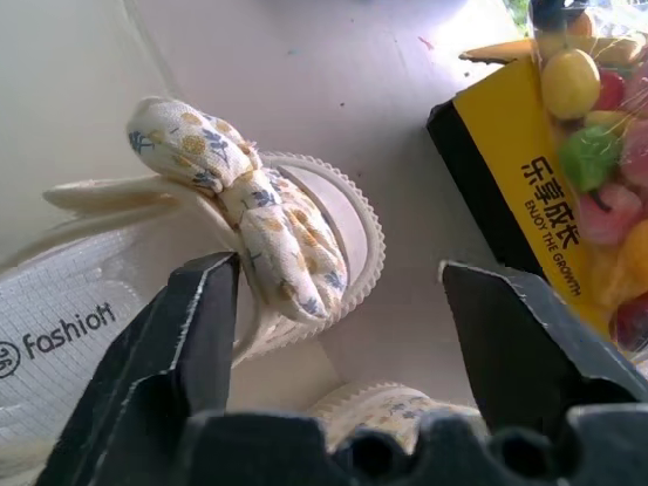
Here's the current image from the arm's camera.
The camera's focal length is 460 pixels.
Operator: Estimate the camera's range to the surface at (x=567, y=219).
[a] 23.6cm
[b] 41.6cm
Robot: [a]
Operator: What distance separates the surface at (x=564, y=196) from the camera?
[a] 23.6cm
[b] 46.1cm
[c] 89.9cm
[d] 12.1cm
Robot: [a]
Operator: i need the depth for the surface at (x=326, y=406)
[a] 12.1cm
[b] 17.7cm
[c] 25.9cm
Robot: [b]
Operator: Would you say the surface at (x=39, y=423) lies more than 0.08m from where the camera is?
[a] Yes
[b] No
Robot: [a]
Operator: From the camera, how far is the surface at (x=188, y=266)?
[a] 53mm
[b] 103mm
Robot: [b]
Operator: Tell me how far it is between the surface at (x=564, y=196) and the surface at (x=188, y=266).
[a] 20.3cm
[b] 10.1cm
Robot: [a]
